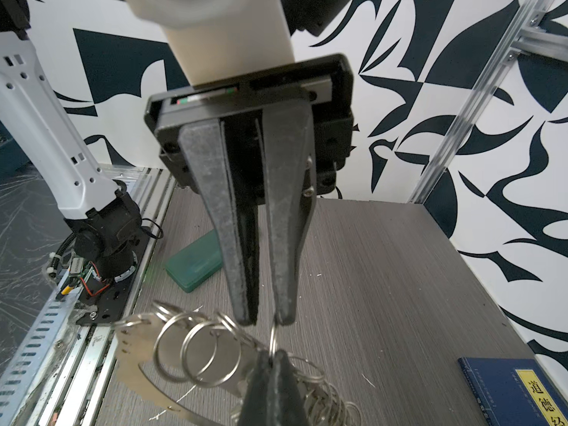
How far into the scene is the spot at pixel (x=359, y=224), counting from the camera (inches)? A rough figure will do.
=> About 26in
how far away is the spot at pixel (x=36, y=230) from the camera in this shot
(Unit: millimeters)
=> About 480mm
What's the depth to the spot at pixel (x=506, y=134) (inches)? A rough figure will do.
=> About 24in
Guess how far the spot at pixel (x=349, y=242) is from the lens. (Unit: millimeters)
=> About 613mm
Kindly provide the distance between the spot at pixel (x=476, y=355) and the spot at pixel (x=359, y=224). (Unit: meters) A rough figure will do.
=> About 0.32m
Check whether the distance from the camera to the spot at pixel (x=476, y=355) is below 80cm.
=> Yes
